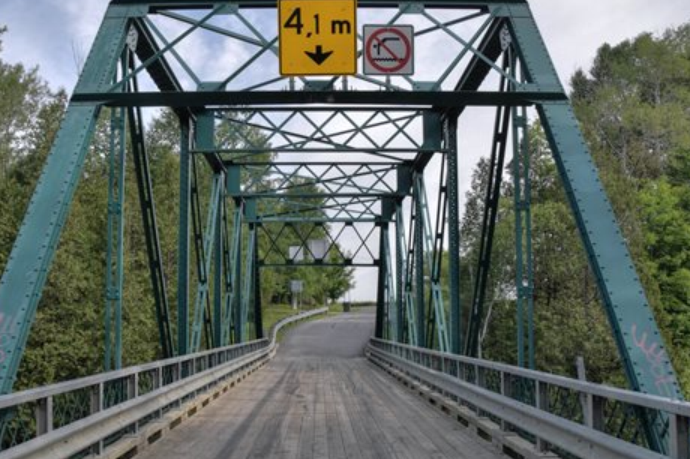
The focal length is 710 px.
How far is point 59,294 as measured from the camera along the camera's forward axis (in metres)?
30.2

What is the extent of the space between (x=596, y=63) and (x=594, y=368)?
38.5 m

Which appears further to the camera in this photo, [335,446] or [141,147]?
[141,147]

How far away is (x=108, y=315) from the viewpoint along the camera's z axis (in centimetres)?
949

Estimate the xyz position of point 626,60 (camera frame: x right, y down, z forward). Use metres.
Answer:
(21.09, -12.63, 54.31)

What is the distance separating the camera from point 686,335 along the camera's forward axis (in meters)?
31.8

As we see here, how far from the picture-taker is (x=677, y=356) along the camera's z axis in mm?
29706

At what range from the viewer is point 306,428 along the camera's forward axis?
31.2ft

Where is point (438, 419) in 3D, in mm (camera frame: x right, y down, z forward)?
(1404, 2848, 10541)

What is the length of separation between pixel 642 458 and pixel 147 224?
855cm

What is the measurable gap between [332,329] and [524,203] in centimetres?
4594

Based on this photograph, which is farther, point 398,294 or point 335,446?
point 398,294

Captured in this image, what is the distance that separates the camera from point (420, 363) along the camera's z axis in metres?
16.0

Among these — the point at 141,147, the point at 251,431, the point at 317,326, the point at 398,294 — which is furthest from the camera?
the point at 317,326

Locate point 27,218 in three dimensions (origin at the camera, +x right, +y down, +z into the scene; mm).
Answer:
(-3312, -117, 7294)

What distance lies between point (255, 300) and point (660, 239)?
19.7 m

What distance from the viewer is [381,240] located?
34.1 metres

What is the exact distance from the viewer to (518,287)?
33.4 feet

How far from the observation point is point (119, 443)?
22.9ft

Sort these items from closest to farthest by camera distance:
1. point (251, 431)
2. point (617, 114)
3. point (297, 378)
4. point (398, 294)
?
point (251, 431), point (297, 378), point (398, 294), point (617, 114)

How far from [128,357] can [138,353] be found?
61 cm

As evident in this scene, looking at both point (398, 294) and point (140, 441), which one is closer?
point (140, 441)

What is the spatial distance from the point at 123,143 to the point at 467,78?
615 cm
